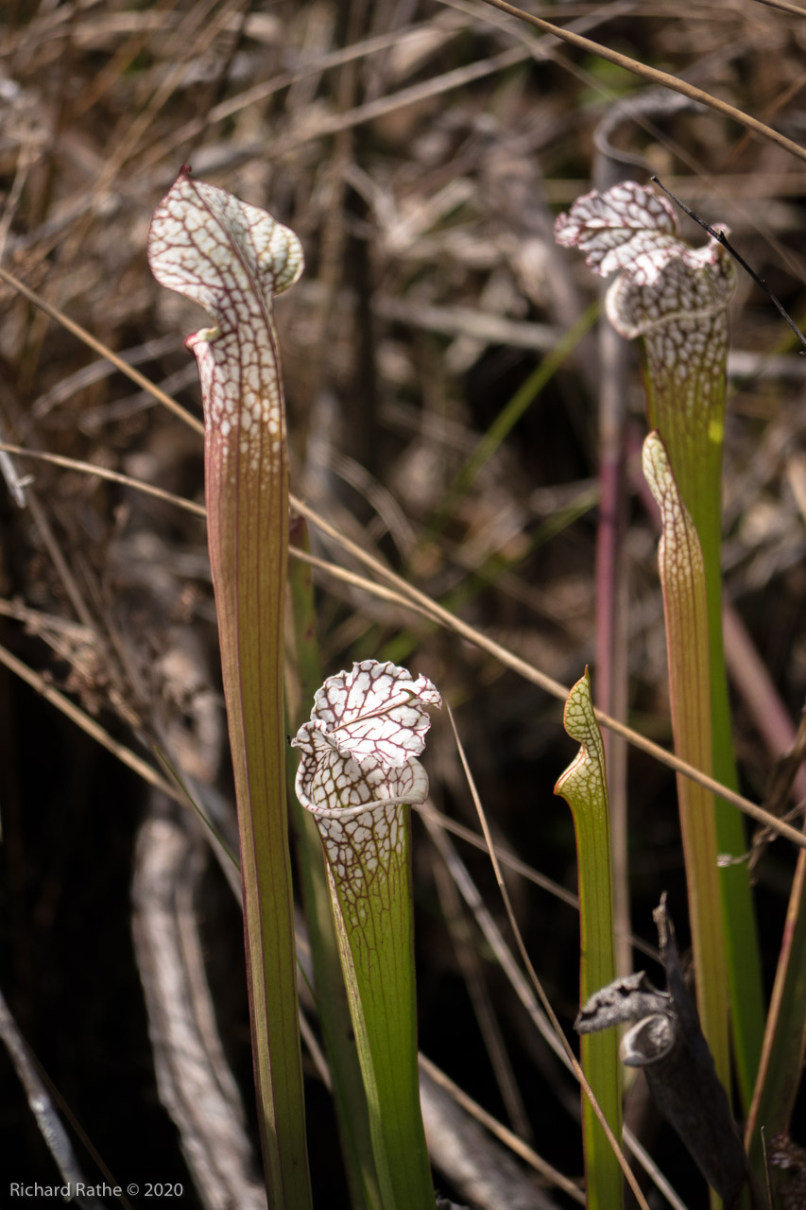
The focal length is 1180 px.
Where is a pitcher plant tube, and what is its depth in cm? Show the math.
Pixel: (694, 443)
Opposite edges: (643, 189), (752, 1089)
Size in pixels = √((752 − 643)² + (1089 − 189)²) = 907 px
True size ≈ 38.0 cm
Depth = focal length × true size / size in pixels = 1180 × 38.0 / 907 = 49.4 cm
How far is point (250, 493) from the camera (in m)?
0.417
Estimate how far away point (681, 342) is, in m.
0.497
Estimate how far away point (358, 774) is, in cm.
43.9
